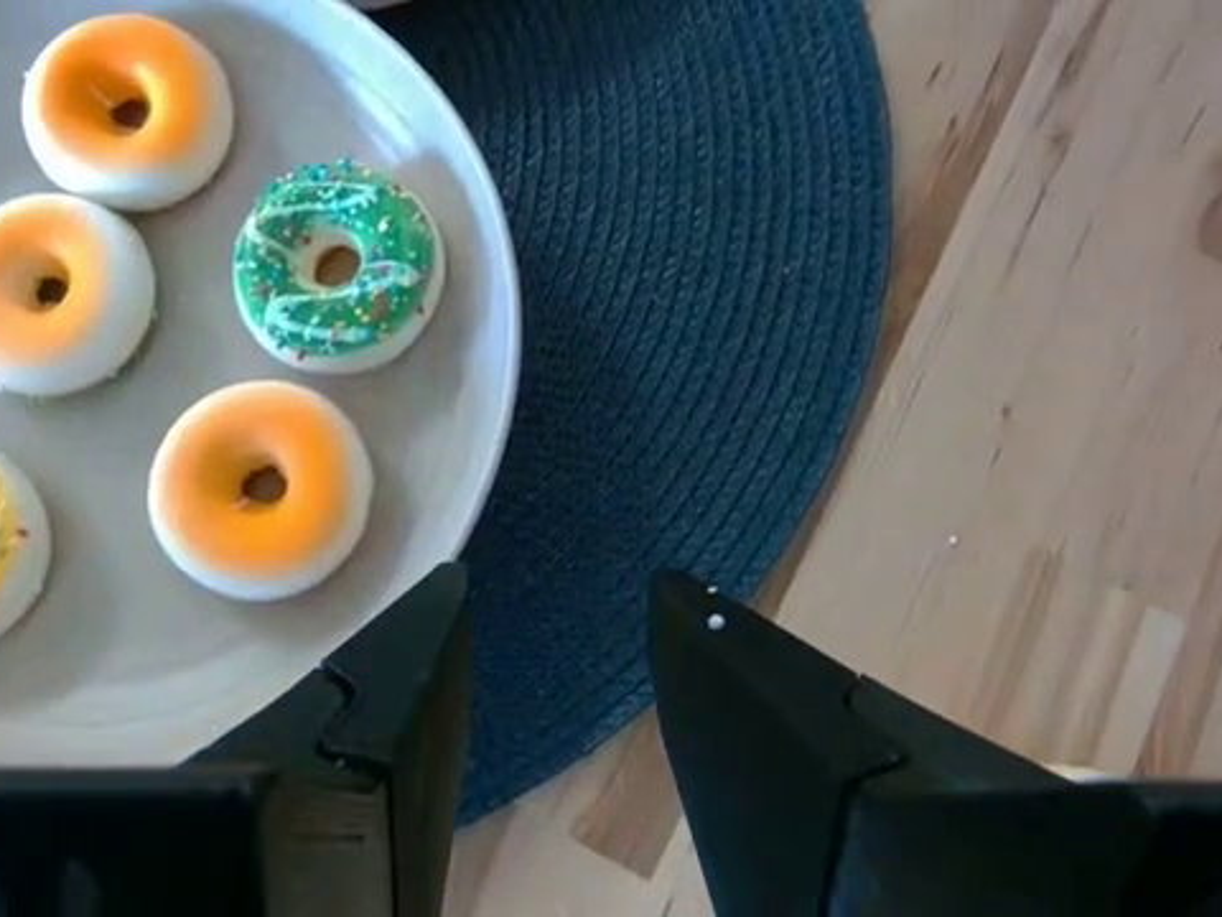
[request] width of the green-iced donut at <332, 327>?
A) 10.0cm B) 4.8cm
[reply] B
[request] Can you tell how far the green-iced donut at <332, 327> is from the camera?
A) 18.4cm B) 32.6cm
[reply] A
